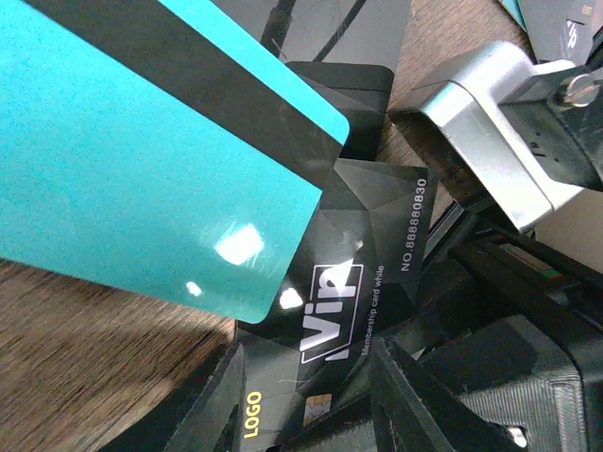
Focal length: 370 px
1. What's the depth of pixel (385, 101) in this frame? Tell me briefly.
Approximately 11.2 cm.
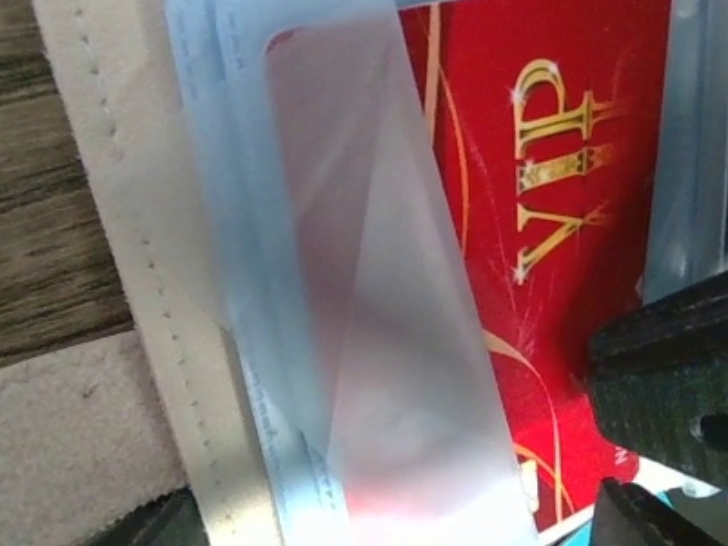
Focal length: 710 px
2. What's the depth of pixel (460, 46) in this frame? Tell me briefly.
Approximately 7.9 cm.
